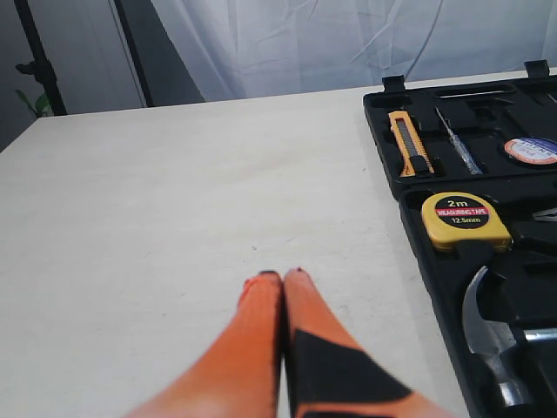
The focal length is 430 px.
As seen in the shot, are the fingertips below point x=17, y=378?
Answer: No.
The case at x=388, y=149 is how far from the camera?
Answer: It's 49.7 centimeters away.
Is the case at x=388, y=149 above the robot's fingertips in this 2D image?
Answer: Yes.
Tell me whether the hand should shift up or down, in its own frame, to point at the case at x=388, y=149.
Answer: Shift down.
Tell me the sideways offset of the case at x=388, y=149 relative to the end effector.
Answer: About 12.8 centimeters to the right.
